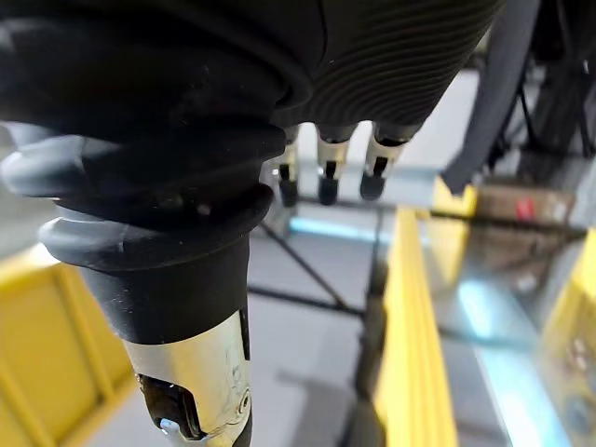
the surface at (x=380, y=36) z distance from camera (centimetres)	6
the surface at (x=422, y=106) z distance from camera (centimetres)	9
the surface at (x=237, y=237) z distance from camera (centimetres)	7
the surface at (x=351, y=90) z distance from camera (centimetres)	8
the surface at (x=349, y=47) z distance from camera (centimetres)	6
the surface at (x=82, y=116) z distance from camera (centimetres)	5
